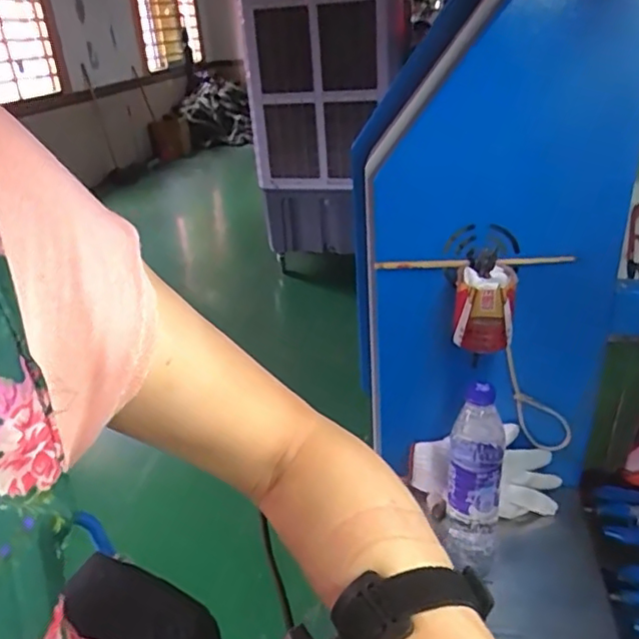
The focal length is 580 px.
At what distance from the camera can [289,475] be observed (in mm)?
332

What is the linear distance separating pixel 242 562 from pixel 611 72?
4.156 feet

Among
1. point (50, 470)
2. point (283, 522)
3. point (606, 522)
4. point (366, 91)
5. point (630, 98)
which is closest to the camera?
point (50, 470)

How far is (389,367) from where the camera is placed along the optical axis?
2.639ft

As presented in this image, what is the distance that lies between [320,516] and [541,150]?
0.704 metres

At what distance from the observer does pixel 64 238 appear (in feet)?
0.760

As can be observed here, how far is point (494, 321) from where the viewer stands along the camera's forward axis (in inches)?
25.35

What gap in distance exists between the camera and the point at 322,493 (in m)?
0.318

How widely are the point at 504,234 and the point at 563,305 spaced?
0.491 feet

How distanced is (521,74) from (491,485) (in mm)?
504

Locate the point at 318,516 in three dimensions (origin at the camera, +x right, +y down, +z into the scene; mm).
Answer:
(0, 106, 314)

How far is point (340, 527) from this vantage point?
0.989 ft

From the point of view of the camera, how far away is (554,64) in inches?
26.03

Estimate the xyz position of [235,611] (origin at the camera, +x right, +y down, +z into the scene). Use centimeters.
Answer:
(-19.8, 69.3, 138.4)

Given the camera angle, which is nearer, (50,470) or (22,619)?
(22,619)

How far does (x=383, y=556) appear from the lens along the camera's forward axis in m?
0.284

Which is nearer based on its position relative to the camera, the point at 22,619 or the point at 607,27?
the point at 22,619

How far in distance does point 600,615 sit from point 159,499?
1.063 meters

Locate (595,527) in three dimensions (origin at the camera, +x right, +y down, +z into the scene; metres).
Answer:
(0.371, 0.279, 0.784)

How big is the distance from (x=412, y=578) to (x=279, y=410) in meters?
0.118

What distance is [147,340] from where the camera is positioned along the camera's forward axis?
25.6 cm

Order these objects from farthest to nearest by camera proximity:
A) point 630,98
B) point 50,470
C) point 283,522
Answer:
point 630,98 → point 283,522 → point 50,470

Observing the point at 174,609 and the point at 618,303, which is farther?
the point at 174,609
